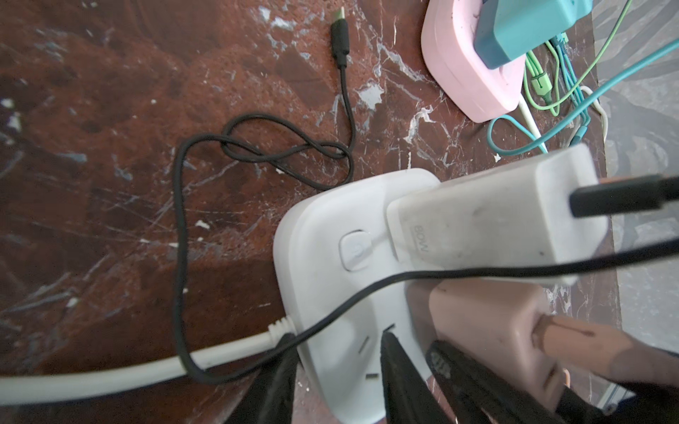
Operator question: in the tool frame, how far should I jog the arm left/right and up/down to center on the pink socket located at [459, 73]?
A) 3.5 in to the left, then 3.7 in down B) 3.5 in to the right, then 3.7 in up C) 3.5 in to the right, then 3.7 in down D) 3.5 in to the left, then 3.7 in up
B)
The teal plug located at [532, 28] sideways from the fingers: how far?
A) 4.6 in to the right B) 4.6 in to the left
A)
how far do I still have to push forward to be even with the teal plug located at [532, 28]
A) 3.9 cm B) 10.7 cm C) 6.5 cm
B)
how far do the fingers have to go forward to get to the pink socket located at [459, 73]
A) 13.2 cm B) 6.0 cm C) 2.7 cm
A)
